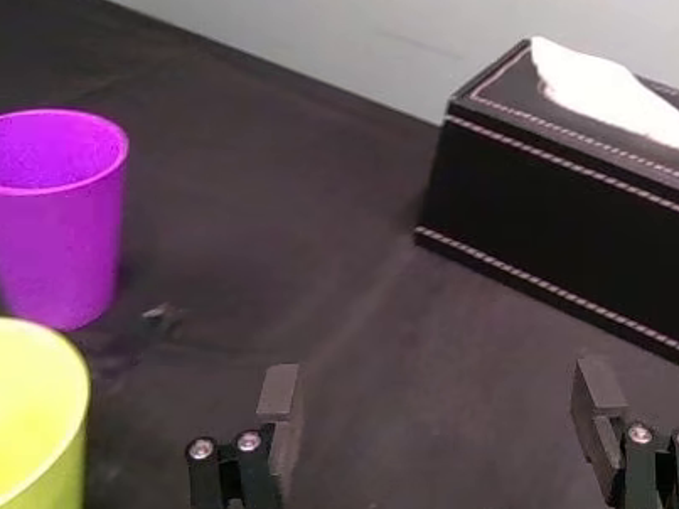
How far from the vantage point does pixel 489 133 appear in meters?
0.328

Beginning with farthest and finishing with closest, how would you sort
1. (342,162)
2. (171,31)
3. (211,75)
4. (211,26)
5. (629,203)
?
(211,26) > (171,31) > (211,75) > (342,162) > (629,203)

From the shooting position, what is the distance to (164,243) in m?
0.362

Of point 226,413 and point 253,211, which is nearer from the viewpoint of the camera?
point 226,413

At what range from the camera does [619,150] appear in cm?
31.1

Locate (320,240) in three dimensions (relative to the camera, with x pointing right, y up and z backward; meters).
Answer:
(-0.010, 0.009, -0.382)

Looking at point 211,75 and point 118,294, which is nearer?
point 118,294

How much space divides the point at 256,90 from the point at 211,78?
0.127 feet

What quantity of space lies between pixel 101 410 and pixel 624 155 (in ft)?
0.845

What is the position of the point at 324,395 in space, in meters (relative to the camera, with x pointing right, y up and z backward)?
(-0.006, -0.061, -0.298)

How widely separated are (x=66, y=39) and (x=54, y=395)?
0.420 m

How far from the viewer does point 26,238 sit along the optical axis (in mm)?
263

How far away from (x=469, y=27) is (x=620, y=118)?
1.405ft

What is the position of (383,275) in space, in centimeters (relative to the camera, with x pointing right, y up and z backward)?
(2.4, -1.1, -36.5)

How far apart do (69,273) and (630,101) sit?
28.1 centimetres

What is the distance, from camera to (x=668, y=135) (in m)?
0.324

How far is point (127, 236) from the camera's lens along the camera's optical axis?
0.363m

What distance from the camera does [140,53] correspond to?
1.771 feet

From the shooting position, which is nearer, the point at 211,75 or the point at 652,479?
the point at 652,479

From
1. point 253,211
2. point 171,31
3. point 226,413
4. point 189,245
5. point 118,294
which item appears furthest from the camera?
point 171,31

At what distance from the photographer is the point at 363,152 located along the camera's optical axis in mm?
465

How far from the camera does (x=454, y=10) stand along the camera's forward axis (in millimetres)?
719

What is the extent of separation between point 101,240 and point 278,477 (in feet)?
0.537
